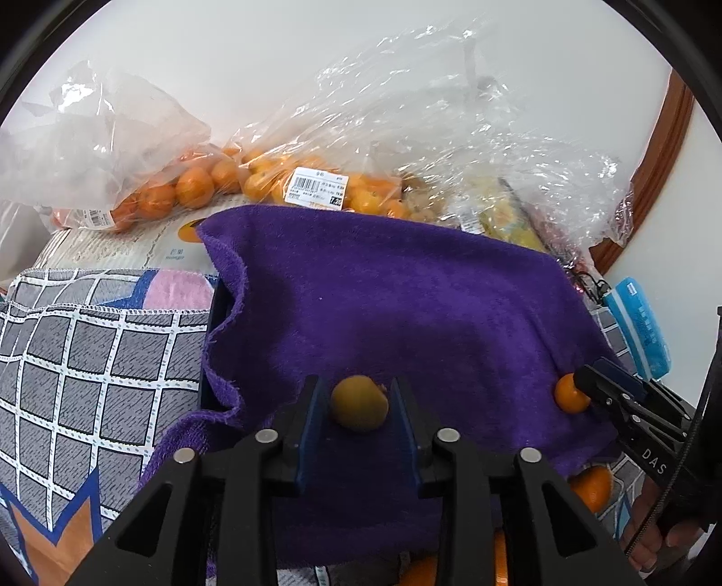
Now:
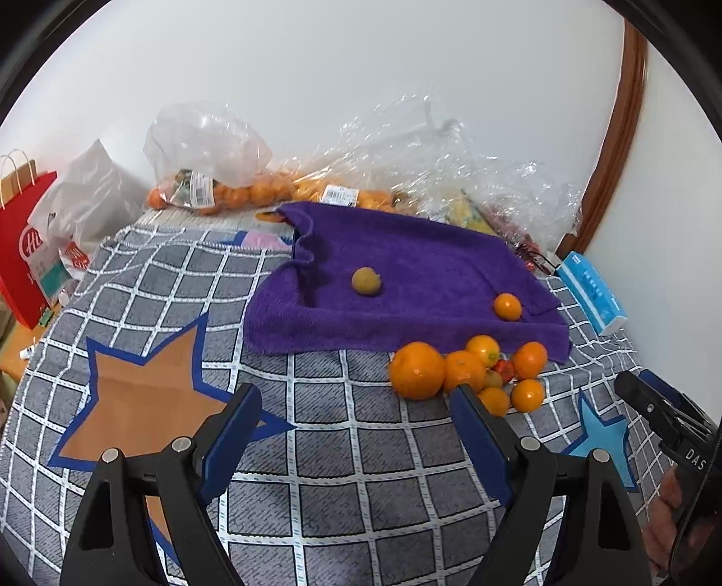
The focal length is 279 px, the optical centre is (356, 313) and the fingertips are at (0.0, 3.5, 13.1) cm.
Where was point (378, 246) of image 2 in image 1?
[381, 286]
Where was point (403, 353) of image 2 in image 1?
out of view
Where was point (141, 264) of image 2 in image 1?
[19, 358]
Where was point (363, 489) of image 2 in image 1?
out of view
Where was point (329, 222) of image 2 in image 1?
[293, 245]
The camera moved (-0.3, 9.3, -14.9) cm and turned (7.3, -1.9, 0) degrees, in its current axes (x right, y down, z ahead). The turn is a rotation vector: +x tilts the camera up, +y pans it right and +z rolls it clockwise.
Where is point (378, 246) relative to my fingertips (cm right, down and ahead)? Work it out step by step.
In image 1: (381, 286)
Lens distortion: small
With the camera's turn undone = (381, 286) rotated by (-7.3, 1.9, 0) degrees = (390, 322)
Shift in y = 322 - 246 = 76 px
Pixels from centre = 322 - 313 = 9 px
Depth = (focal length × move down - pixels from centre × move ahead) / shift = (279 × 9.3 - 9 × (-14.9)) / 76 = (2594.7 - (-134.1)) / 76 = 2728.8 / 76 = 35.9 cm
Right of the camera ≈ 2.9 cm
Down from the camera ≈ -8.8 cm
Offset = (right, down, depth) - fingertips = (2.9, -8.8, 35.9) - (0.0, 3.5, 13.1) = (2.9, -12.3, 22.8) cm
Between the fingers? no
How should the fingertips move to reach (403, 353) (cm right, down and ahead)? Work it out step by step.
In image 1: out of view, so can't triangulate
Depth by eye ≈ 19.7 cm
Right of the camera = (x - centre x) × depth / focal length = (403 - 356) × 19.7 / 279 = 3.3 cm
Down from the camera = (y - centre y) × depth / focal length = (353 - 313) × 19.7 / 279 = 2.8 cm
Offset = (right, down, depth) - fingertips = (3.3, 2.8, 19.7) - (0.0, 3.5, 13.1) = (3.3, -0.7, 6.6) cm
Between the fingers? no
